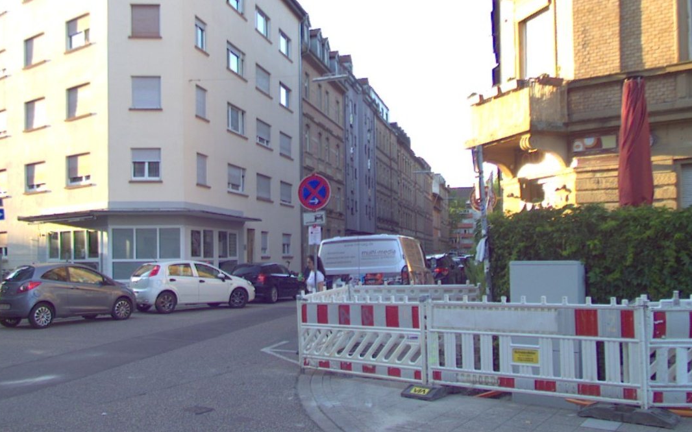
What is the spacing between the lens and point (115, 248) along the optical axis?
24.2 m

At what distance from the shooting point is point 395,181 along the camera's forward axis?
7694cm

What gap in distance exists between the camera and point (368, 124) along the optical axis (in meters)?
62.6

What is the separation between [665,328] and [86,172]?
2338 centimetres

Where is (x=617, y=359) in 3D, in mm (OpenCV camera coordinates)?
(2500, 1314, 6387)

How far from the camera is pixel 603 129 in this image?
1452cm

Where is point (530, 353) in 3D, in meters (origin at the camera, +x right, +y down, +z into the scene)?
(1.84, 1.35, 6.80)

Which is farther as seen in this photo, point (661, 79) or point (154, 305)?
point (154, 305)

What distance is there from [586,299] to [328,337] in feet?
10.4

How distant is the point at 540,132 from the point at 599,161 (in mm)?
1335

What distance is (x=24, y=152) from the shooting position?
2778cm

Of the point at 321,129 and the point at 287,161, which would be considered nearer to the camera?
the point at 287,161

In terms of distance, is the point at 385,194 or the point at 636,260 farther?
the point at 385,194

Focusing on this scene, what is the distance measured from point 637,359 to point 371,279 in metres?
6.11

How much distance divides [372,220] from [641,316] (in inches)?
2240

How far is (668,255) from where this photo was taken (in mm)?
7408

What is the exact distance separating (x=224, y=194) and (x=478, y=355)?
2160 centimetres

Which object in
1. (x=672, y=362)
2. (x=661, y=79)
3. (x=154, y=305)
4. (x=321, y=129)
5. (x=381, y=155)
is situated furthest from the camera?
(x=381, y=155)

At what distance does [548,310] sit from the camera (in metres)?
6.76

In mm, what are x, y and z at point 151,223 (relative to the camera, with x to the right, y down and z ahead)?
(-7591, 268, 24506)

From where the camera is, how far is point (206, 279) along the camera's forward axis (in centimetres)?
1887

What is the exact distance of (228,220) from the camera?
27.6 m

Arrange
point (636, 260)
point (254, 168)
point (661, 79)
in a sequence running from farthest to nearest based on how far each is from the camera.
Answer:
point (254, 168)
point (661, 79)
point (636, 260)
